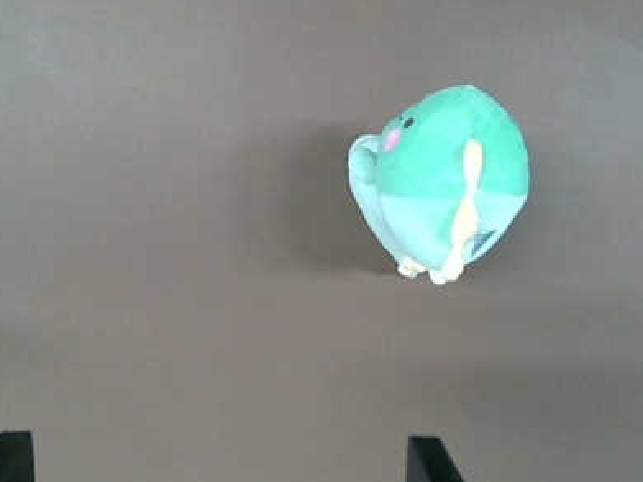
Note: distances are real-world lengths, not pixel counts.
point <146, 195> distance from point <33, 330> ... 17.4 cm
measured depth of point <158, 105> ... 57.4 cm
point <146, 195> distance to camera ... 58.5 cm
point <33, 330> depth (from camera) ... 59.8 cm
